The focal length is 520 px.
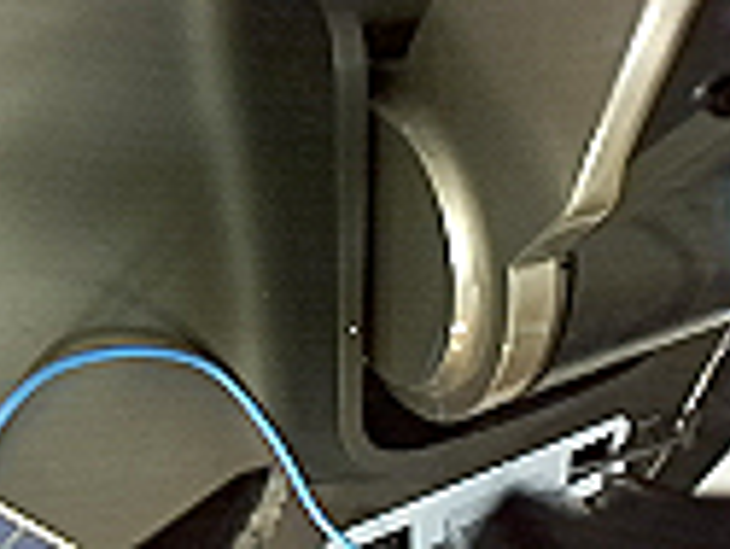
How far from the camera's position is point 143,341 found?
0.617ft

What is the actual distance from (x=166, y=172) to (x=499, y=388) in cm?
13.0

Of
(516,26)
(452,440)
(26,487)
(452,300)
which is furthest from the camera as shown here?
(452,440)

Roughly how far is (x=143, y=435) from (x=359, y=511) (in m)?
0.12

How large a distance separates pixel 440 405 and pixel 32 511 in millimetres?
156

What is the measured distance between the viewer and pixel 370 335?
0.659 ft

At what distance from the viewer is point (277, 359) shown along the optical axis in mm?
211

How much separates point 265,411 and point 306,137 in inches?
4.53

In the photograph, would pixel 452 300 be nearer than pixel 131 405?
Yes

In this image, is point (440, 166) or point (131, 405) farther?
point (131, 405)

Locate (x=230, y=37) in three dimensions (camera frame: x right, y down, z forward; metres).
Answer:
(-0.044, -0.078, 0.171)

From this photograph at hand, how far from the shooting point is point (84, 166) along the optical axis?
16.5 cm

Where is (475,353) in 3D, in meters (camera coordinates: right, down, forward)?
(0.033, 0.024, 0.159)

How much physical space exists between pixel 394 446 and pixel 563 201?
0.474 feet

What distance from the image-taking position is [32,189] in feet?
0.52

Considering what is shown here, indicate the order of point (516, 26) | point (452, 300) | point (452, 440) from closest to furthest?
point (516, 26) → point (452, 300) → point (452, 440)

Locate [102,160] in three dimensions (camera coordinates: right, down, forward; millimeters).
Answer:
(-85, -37, 167)

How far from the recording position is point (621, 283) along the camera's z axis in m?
0.16

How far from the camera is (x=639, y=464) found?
1.213 feet

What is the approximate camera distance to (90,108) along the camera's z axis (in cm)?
16.2

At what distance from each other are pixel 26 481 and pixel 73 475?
0.01 m

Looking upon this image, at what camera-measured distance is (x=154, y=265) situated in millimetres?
183

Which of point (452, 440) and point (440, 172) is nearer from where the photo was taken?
point (440, 172)
